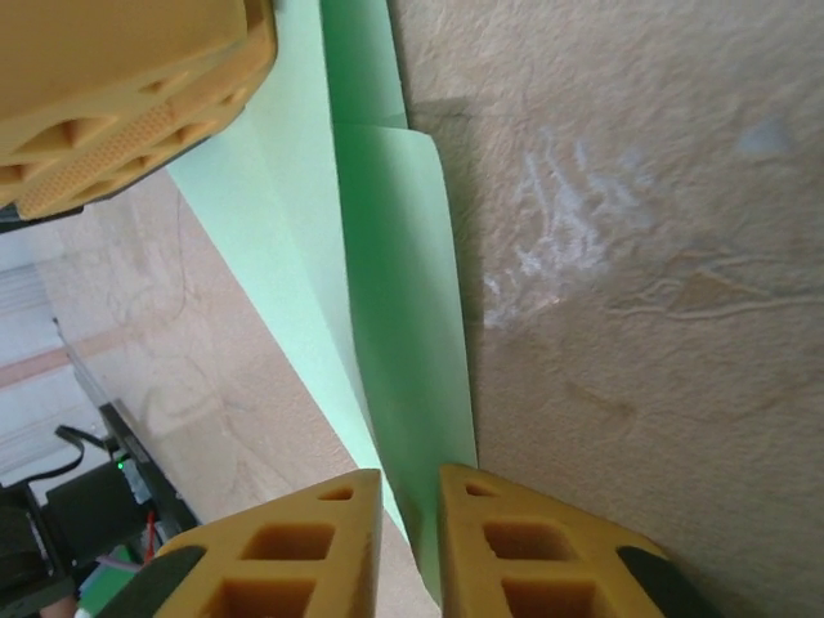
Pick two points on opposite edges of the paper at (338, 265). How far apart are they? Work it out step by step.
True size ≈ 8.7 cm
Opposite edges: (272, 72), (437, 555)
Size in the image = √((437 - 272)² + (555 - 72)²) = 510 px
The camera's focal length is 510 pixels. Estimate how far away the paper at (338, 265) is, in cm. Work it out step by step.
Distance from the camera = focal length · true size / size in the image = 510 · 8.7 / 510 = 8.7 cm
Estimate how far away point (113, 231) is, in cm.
21.9
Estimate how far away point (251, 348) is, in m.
0.145
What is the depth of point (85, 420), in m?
0.670
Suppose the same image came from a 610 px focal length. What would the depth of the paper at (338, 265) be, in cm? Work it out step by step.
Distance from the camera = focal length · true size / size in the image = 610 · 8.7 / 510 = 10.4 cm
